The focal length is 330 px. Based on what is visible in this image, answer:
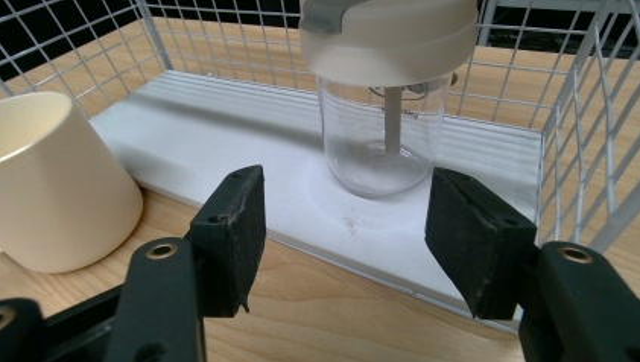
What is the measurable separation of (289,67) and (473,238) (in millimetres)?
348

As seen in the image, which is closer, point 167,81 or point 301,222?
point 301,222

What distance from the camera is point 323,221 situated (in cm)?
20.4

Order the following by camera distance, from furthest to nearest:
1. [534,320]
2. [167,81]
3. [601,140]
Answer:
1. [167,81]
2. [601,140]
3. [534,320]

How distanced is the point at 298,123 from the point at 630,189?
0.772 feet

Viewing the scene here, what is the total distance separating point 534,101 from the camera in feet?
0.956

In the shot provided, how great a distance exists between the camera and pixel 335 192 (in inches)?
8.63

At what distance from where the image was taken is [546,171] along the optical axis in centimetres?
22.9

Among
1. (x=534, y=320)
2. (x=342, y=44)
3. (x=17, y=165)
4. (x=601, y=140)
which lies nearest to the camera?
(x=534, y=320)

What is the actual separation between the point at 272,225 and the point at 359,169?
0.212ft

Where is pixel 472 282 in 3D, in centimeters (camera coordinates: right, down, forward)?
(3.8, 2.5, 8.1)

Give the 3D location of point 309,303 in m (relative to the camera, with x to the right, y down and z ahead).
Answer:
(-0.006, 0.068, 0.185)

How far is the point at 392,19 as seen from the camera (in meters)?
0.126

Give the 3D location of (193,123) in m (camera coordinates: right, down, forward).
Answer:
(-0.115, -0.052, 0.300)

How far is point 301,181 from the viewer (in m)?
0.231

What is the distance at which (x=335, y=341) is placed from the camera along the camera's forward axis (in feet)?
0.554

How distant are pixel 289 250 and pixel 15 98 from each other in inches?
7.77

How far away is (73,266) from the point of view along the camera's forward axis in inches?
8.39

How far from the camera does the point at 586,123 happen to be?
10.34 inches

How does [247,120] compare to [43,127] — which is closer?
[43,127]

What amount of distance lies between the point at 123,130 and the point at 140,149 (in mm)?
46

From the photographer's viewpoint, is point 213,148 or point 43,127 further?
point 213,148
